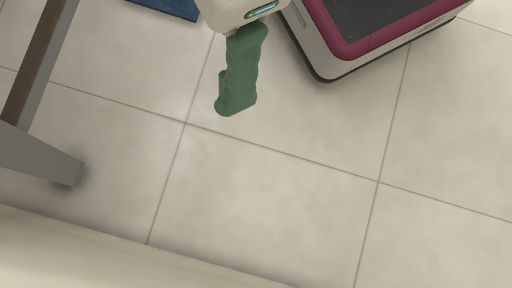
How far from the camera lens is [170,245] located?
106.9 centimetres

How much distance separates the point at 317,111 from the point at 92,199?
0.580 meters

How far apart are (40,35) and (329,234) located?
755 millimetres

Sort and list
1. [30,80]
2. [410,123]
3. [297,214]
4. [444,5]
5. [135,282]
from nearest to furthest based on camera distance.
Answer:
[135,282] → [30,80] → [444,5] → [297,214] → [410,123]

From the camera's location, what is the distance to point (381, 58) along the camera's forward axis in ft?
3.975

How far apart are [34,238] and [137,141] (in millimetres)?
481

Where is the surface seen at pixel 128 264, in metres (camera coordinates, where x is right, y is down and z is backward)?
(-0.179, 0.169, -0.651)

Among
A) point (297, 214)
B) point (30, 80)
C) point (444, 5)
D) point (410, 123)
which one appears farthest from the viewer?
point (410, 123)

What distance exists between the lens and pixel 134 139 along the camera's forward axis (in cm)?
109.8

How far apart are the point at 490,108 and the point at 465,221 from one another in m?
0.310

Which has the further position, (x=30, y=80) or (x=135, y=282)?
(x=30, y=80)

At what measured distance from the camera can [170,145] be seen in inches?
43.56

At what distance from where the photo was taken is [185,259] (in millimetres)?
986

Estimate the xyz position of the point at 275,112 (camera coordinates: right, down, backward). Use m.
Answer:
(0.049, -0.078, -1.152)

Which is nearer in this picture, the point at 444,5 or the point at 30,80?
the point at 30,80

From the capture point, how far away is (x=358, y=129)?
3.844ft

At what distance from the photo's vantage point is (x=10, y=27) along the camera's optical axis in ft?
3.626

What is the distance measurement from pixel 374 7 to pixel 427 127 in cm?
38.8

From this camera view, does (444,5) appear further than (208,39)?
No

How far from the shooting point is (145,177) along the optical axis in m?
1.087

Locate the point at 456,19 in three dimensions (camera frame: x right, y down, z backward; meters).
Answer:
(0.545, -0.338, -1.258)

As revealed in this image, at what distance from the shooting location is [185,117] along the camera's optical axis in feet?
3.681

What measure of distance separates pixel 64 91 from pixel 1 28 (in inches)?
8.44
